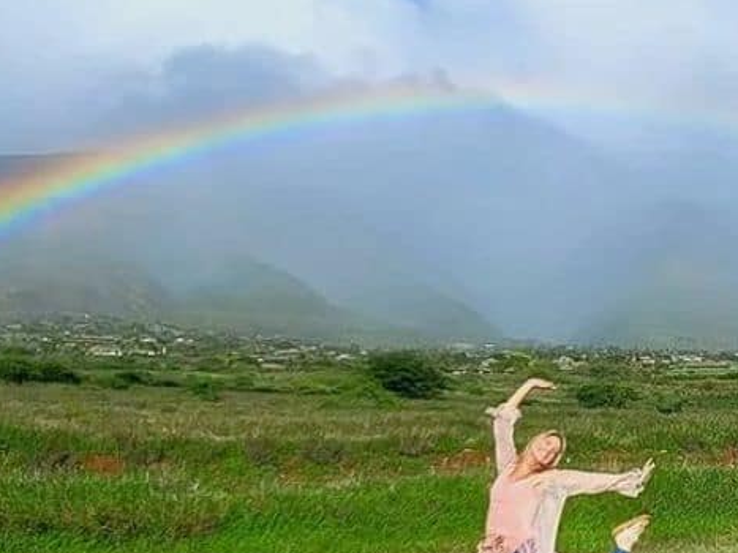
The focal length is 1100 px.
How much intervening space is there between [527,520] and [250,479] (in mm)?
17369

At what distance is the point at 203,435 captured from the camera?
27563 mm

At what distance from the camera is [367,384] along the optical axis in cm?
7530

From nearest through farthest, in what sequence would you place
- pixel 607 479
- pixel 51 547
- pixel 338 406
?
pixel 607 479 → pixel 51 547 → pixel 338 406

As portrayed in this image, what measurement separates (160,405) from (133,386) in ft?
64.3

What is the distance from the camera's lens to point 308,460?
2630 centimetres

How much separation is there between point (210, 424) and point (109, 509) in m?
13.5

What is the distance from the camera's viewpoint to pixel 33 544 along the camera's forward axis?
18.5 meters

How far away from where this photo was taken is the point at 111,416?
40.0m

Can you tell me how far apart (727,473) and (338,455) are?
932cm

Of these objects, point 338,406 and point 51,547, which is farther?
point 338,406

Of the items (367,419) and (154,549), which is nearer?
(154,549)

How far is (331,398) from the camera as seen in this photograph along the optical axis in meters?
67.6

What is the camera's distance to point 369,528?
794 inches

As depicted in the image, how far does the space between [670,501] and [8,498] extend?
12841 mm

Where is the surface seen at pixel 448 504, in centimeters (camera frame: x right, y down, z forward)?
(155, 448, 2128)

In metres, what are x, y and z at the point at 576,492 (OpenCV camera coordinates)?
(1.46, 1.53, 7.58)

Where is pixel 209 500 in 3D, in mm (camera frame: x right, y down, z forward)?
(-2809, 4031, 20108)

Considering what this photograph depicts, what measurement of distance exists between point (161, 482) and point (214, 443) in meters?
4.52

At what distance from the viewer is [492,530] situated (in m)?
7.74

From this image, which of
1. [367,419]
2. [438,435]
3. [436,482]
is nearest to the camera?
[436,482]

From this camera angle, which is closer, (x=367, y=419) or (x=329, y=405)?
(x=367, y=419)

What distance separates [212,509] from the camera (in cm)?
1982
